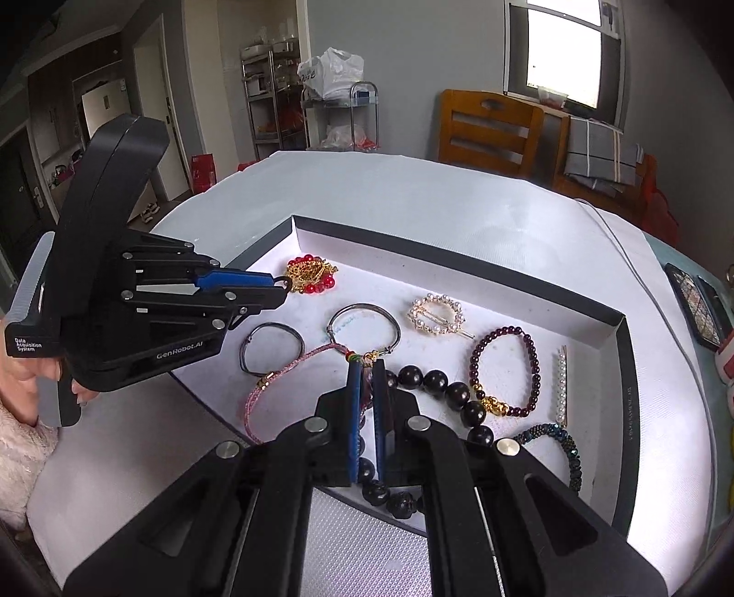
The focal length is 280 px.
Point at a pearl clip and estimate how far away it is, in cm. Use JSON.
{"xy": [419, 309], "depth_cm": 20.6}
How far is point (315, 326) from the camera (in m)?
0.20
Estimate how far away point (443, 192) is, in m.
0.37
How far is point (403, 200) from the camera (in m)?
0.35
